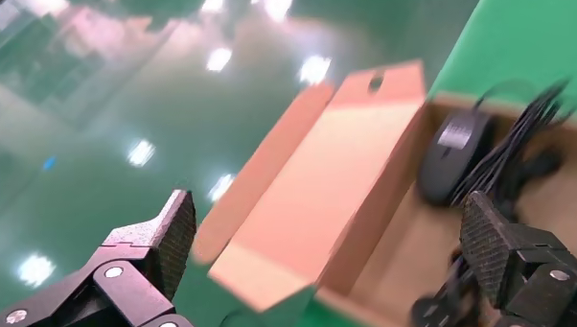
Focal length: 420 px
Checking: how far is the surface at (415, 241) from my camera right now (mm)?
391
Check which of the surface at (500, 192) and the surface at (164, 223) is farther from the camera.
surface at (500, 192)
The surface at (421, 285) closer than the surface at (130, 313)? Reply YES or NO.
NO
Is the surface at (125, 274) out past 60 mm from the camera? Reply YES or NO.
YES
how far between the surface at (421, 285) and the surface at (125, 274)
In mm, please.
316
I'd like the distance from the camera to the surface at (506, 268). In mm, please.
117
